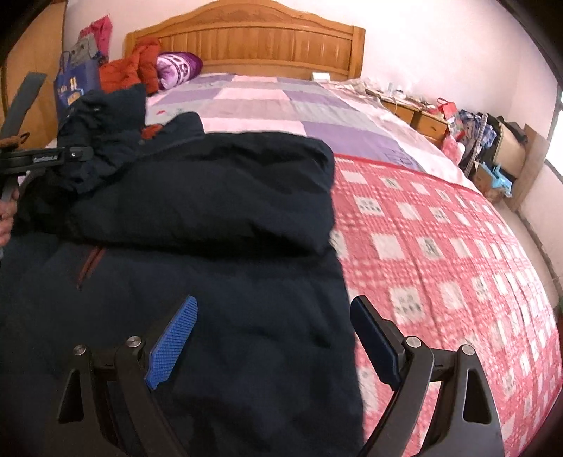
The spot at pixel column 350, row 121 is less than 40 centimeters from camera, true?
No.
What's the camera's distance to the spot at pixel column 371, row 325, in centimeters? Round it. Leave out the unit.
8
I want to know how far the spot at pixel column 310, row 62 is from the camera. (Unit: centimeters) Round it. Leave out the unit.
130
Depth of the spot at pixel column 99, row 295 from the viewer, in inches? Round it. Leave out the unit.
6
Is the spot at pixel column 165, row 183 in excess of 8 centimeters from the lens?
Yes.
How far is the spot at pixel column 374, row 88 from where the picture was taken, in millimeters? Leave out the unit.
1397
